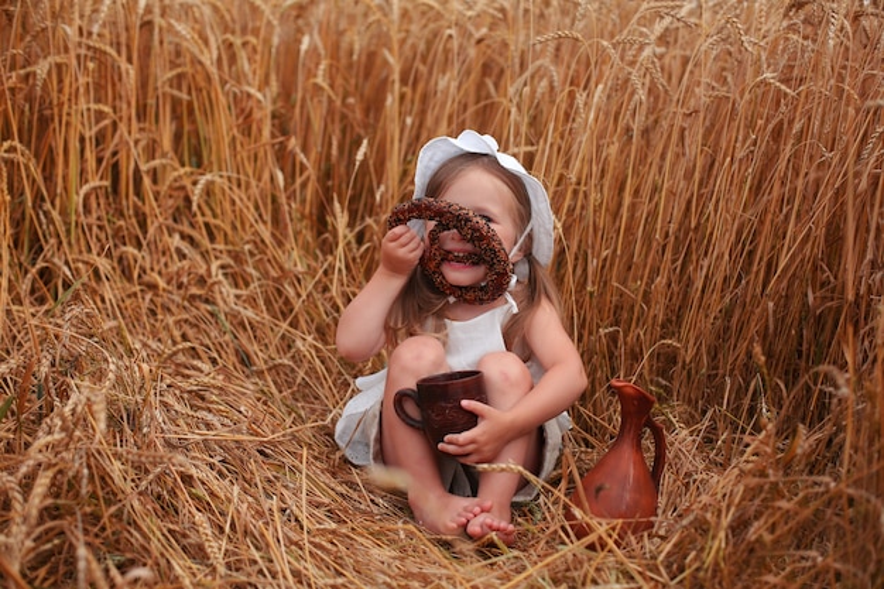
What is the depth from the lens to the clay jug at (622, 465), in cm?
180.7
